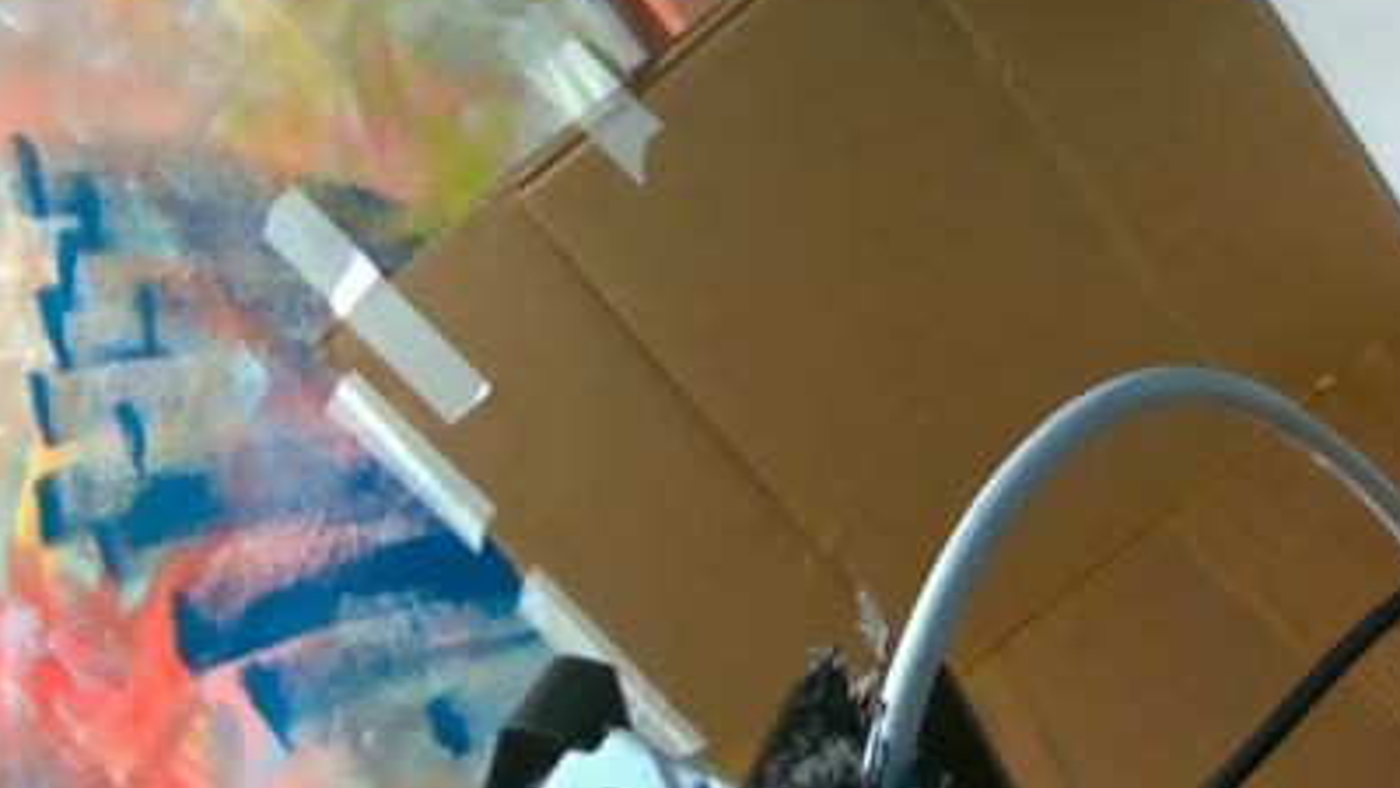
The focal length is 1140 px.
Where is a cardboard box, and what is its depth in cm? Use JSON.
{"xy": [1013, 190], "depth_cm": 98.7}
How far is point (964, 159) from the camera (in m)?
0.977
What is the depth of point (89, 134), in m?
0.903
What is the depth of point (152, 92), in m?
0.903
